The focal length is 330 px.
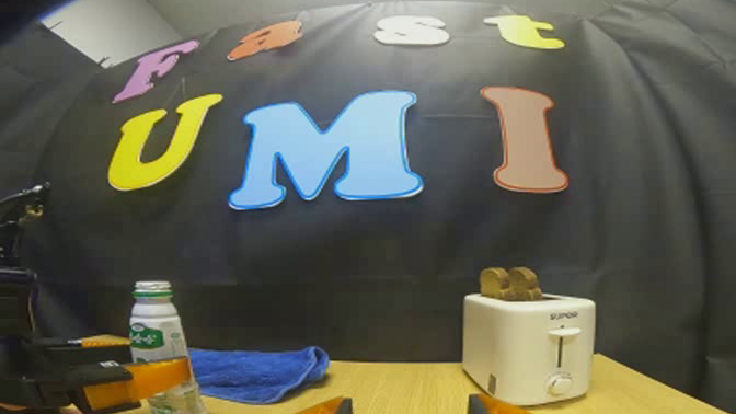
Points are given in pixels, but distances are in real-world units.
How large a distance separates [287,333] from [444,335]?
286mm

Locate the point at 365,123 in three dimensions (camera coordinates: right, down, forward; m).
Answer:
(-0.007, -0.188, 0.624)

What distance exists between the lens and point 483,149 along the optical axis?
0.604 m

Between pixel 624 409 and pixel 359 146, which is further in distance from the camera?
pixel 359 146

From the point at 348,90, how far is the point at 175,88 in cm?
47.6

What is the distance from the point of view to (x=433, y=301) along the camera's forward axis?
0.547 meters

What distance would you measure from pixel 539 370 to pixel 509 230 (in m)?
0.314

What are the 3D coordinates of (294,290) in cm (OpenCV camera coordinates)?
(-13.2, 16.3, 56.0)

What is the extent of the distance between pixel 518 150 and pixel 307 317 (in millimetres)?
540

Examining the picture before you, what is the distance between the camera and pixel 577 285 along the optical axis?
1.738 ft

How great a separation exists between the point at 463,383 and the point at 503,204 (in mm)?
364

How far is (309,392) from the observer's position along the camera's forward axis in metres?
0.391

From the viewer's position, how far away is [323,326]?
54.7 cm

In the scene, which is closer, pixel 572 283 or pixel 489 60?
pixel 572 283

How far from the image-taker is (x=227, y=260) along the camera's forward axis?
57.1cm

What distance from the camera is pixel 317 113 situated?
0.635 metres

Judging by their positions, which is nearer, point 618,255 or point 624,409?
point 624,409

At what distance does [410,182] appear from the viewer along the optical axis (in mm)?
591

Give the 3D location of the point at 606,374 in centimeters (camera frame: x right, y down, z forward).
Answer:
(39.3, 27.4, 36.2)

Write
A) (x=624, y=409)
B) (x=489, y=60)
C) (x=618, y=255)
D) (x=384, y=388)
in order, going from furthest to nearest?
(x=489, y=60) > (x=618, y=255) > (x=384, y=388) > (x=624, y=409)

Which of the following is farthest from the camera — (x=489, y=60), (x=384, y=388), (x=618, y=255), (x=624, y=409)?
(x=489, y=60)

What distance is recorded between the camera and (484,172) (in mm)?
593

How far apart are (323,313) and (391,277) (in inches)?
5.51
